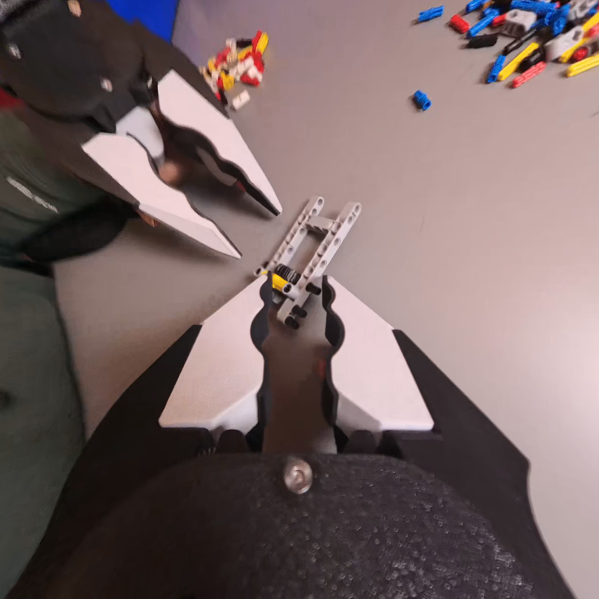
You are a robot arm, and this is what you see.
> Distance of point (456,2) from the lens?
Roughly 17.6 cm
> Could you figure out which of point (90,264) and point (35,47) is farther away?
Point (90,264)
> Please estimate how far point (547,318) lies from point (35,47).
Roughly 29.4 cm
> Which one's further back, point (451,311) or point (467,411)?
Point (451,311)
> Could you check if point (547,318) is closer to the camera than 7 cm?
No
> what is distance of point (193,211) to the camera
Roughly 15.5 cm
